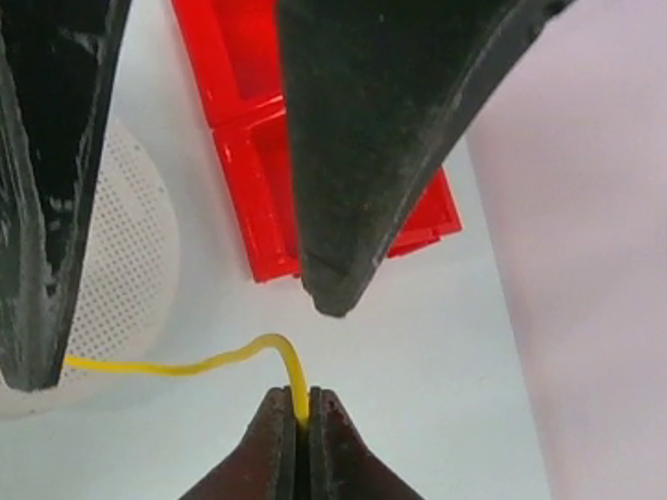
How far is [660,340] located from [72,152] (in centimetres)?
62.7

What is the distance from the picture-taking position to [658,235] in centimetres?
63.3

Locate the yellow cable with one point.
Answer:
(145, 368)

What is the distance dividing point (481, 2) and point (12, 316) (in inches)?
3.61

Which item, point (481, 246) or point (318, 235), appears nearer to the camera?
point (318, 235)

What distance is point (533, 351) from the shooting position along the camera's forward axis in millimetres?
731

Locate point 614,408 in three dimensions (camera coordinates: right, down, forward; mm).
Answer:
(260, 148, 666)

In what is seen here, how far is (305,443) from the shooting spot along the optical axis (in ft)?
0.365

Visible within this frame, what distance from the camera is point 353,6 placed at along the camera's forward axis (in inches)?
5.44

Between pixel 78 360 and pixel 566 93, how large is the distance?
0.514 m

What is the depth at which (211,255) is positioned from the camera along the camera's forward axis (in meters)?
0.543

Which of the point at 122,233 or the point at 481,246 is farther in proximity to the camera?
the point at 481,246

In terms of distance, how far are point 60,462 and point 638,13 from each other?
0.584 m

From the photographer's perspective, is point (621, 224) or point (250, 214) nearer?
point (250, 214)

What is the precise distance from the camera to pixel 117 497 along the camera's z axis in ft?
1.464

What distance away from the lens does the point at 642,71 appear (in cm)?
64.4

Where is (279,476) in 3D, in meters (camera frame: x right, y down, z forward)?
(-0.007, 0.030, 0.094)

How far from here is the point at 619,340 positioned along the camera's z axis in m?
0.662
